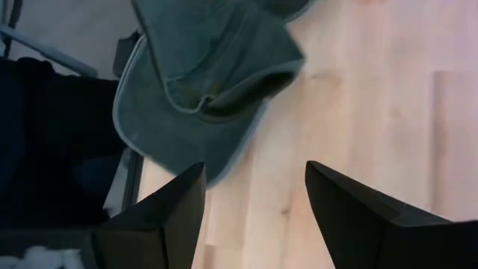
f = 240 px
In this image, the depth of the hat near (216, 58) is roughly 12 inches.
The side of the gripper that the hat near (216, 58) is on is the left.
